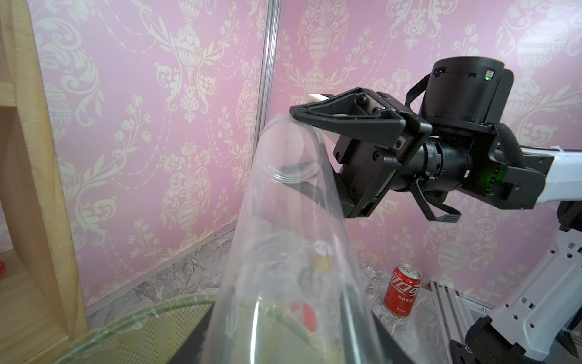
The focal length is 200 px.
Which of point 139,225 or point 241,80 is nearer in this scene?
point 139,225

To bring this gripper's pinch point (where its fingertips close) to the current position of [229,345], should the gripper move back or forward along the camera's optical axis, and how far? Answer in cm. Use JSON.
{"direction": "back", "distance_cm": 2.7}

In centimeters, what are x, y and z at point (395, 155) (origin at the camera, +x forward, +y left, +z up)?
(16.7, -8.7, 1.8)

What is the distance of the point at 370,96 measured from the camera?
0.556 feet

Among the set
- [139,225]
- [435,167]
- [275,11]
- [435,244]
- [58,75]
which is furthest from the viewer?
[275,11]

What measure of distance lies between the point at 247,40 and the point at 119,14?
1.248ft

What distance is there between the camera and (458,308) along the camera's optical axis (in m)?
0.592

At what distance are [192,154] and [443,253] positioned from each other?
84.1cm

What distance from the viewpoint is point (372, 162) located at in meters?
0.176

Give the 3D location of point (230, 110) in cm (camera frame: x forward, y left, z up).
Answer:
(70.4, 20.0, 22.1)

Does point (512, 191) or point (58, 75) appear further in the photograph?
point (58, 75)

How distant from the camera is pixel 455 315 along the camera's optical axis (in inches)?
22.38

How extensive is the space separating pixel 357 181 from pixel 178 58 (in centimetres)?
54.1

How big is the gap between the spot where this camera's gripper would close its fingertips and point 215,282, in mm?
546

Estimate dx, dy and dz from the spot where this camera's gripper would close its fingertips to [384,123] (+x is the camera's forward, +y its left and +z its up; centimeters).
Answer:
(4.8, -6.7, 8.7)

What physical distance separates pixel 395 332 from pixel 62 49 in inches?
33.60

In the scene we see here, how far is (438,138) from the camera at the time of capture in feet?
0.675

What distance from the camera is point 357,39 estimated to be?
0.651 m

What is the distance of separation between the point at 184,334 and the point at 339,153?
0.225 m

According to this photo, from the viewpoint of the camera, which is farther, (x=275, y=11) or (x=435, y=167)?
(x=275, y=11)

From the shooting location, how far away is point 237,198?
2.820 ft

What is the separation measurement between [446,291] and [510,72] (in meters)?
0.703

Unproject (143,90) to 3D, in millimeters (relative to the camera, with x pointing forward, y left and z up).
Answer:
(455, 325, 184)

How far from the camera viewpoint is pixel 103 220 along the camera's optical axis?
445 mm

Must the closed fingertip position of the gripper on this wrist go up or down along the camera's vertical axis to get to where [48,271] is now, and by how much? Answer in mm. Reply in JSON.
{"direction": "down", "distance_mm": 30}

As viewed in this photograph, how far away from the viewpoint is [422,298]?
0.608m

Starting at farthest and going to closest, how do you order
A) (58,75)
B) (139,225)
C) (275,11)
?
(275,11), (139,225), (58,75)
